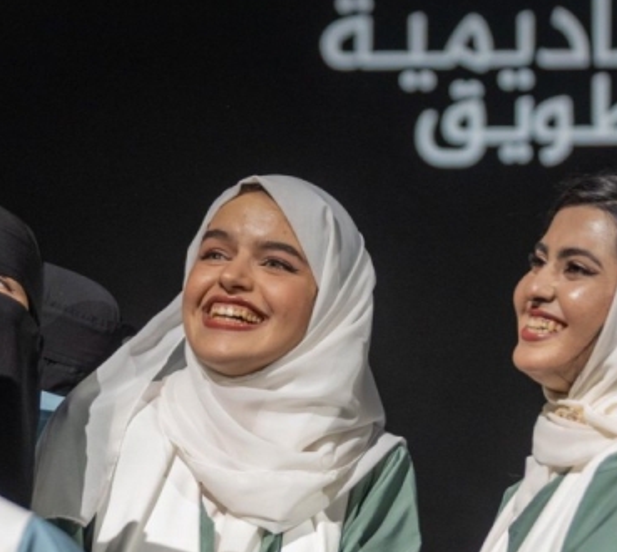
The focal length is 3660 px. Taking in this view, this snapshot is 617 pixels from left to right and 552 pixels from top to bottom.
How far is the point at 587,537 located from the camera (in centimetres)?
469

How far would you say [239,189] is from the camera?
232 inches

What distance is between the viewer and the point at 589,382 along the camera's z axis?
5138 mm

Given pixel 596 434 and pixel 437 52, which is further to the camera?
pixel 437 52

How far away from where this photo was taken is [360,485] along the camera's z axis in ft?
18.4

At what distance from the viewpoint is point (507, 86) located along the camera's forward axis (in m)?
6.95

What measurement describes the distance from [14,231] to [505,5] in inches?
63.1

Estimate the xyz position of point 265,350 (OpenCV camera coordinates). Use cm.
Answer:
(-7, 11, 556)

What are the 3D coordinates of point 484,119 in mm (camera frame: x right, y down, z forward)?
(334, -297, 6961)

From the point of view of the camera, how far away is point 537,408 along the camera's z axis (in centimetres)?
689

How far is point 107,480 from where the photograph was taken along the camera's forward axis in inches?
217

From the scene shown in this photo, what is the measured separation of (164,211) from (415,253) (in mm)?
506

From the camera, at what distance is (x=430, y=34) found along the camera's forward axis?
6967 mm

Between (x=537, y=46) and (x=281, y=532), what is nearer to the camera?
(x=281, y=532)

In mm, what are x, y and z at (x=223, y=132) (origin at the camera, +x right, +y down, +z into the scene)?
(-165, -277, 7087)

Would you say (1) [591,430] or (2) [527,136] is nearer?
(1) [591,430]

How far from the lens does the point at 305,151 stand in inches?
276

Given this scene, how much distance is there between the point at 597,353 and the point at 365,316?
0.75 m

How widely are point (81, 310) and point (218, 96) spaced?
0.73m

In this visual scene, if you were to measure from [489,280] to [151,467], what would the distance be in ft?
4.93

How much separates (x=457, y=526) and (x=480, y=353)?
335mm
